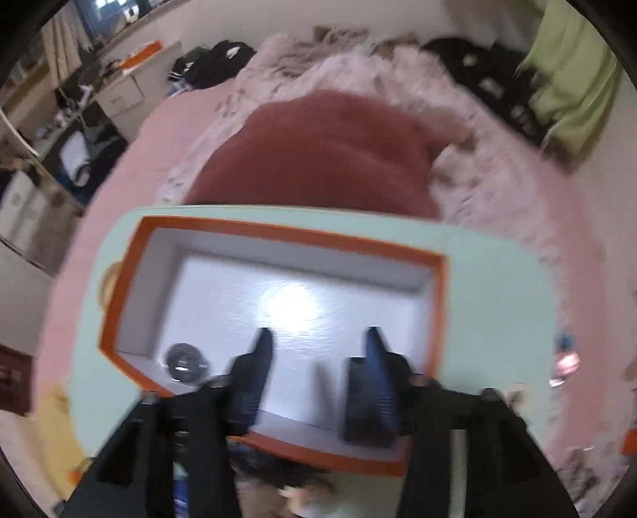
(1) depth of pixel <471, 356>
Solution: From the lens, pixel <471, 356> is about 150 mm away.
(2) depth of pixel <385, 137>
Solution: From the lens, pixel <385, 137> is about 234 mm away.
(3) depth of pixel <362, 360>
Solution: From the lens, pixel <362, 360> is about 145 mm away.
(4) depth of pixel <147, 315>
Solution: From the lens, pixel <147, 315> is about 179 mm away.
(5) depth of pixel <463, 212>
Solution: From the lens, pixel <463, 212> is about 396 mm away.
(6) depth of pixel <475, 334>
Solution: From the lens, pixel <475, 334> is about 154 mm away.
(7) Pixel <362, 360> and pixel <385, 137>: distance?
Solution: The vector from pixel <362, 360> to pixel <385, 137> has a length of 223 mm.
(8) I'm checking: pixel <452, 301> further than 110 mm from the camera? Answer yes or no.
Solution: yes
